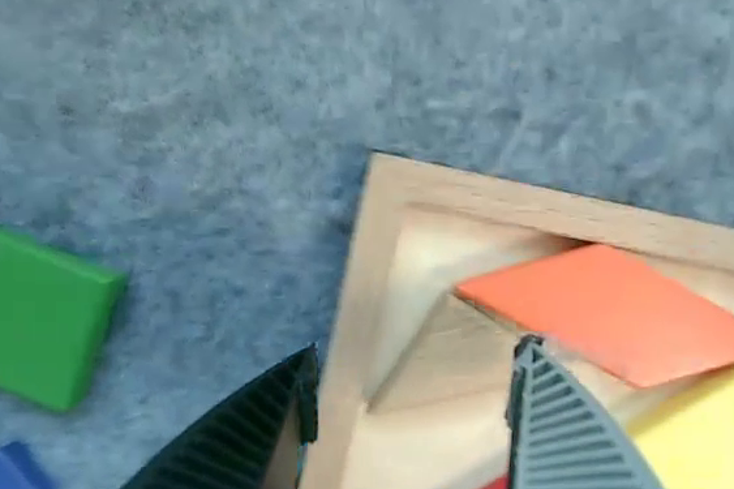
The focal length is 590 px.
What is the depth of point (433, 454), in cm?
14.4
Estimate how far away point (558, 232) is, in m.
0.134
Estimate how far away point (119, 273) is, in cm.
14.3
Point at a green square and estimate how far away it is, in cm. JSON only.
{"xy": [28, 333], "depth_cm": 13.8}
